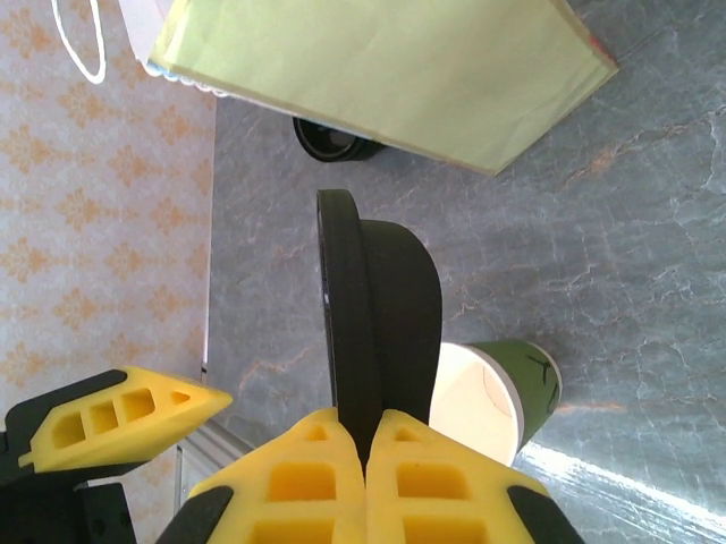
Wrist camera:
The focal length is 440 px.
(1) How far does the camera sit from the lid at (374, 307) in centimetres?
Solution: 10.0cm
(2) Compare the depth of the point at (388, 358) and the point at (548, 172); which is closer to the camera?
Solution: The point at (388, 358)
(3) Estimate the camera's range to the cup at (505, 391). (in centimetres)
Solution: 23.6cm
